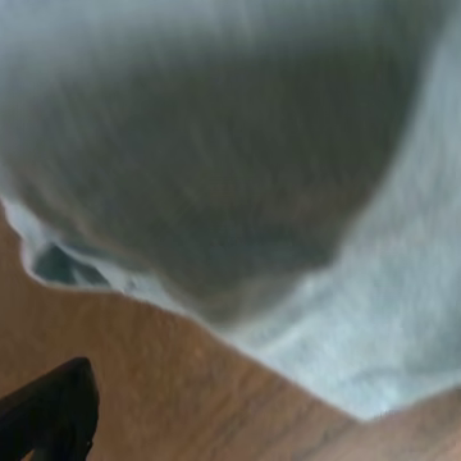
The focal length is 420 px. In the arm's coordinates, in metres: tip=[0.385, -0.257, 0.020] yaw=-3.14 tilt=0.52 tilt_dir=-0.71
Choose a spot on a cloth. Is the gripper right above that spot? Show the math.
Cloth: pixel (382, 179)
Spot straight below the gripper: (318, 347)
Error right in the image ≈ 0.016 m
Error up in the image ≈ 0.045 m
Image right, in the arm's axes = (cos(yaw), sin(yaw)) = (cos(-3.14), sin(-3.14)) = (-1.000, -0.002)
Image up, in the arm's axes = (-sin(yaw), cos(yaw)) = (0.002, -1.000)
Move = error right × image right + error up × image up = 0.016 × (-1.000, -0.002) + 0.045 × (0.002, -1.000) = (-0.016, -0.045) m
Goal = tip + move = (0.385, -0.257) + (-0.016, -0.045) = (0.369, -0.302) m
Distance to move = √((-0.016)² + (-0.045)²) = 0.048 m
Lined up (within 0.02 m)? 0.048 ≥ 0.02, so no
